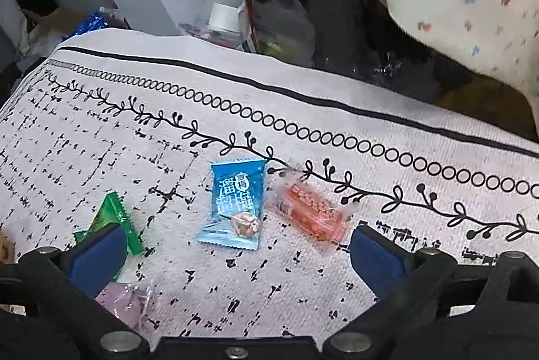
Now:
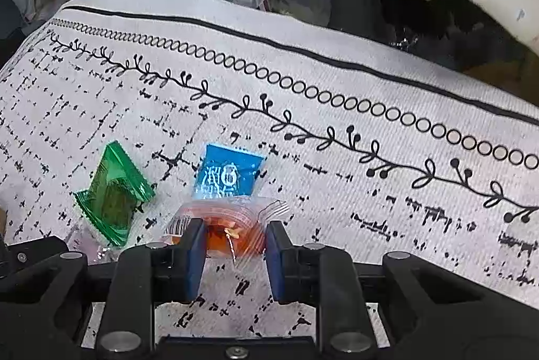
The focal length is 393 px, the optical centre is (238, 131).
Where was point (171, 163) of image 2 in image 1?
[166, 197]
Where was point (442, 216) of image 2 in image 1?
[409, 236]
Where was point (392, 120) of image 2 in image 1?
[364, 152]
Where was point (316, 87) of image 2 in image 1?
[295, 124]
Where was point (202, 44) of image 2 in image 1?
[191, 86]
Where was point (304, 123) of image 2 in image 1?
[285, 158]
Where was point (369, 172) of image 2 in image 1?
[343, 200]
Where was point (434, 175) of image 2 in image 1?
[402, 200]
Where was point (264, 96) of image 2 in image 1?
[248, 133]
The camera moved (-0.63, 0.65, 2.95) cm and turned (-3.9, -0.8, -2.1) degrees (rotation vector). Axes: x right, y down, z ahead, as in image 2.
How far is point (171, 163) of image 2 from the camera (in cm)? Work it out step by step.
In image 1: (166, 197)
Lens distortion: small
With the camera's turn undone = (166, 197) rotated by (3.9, 0.8, 2.1) degrees = (170, 167)
Disparity in y = 167 - 163 = 4 px, too small to triangulate
Depth ~ 28.8 cm
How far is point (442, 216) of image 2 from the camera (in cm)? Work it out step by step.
In image 1: (409, 236)
Lens distortion: too large to triangulate
Depth ~ 19.2 cm
